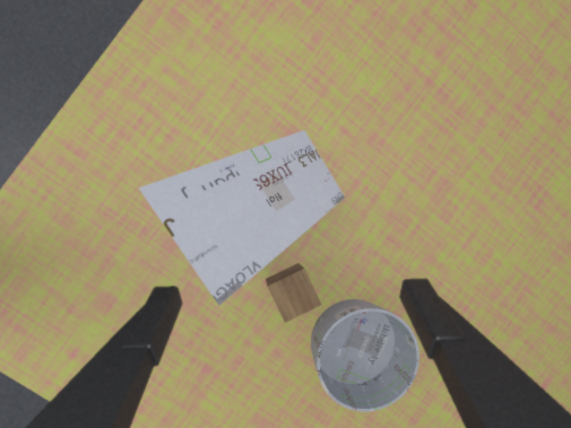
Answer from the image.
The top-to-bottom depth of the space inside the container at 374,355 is 36 mm.
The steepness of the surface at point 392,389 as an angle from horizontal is 87°.
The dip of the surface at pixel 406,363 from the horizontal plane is 87°.
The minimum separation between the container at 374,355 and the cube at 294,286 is 16 mm.
